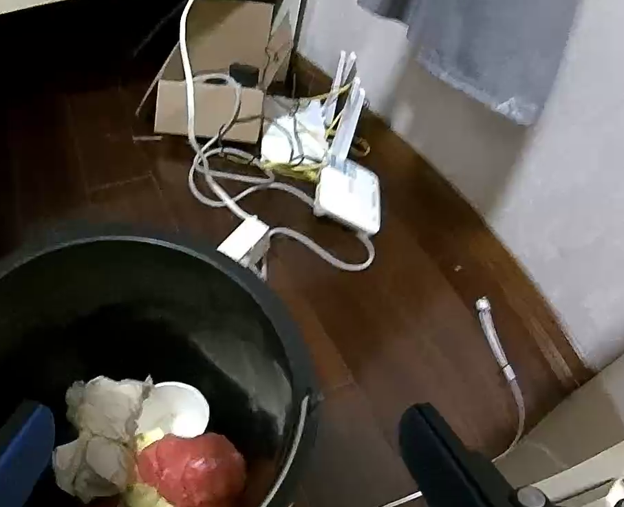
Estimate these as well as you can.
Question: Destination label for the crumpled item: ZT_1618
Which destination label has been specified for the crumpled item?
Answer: ZT_1618

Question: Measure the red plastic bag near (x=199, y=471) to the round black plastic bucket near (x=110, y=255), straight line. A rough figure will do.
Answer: 18 centimetres

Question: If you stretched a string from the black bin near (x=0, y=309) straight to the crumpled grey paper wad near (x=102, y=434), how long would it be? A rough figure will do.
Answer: 13 centimetres

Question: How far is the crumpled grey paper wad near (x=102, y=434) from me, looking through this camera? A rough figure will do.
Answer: 28 centimetres

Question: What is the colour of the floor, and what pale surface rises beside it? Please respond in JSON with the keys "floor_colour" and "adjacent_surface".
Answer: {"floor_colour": "dark brown", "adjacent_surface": "wall"}

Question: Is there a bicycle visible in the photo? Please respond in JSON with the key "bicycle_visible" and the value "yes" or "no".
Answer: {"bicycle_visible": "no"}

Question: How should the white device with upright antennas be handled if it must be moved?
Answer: It should be lifted by its body rather than its antennas, taking care not to strain any attached cables.

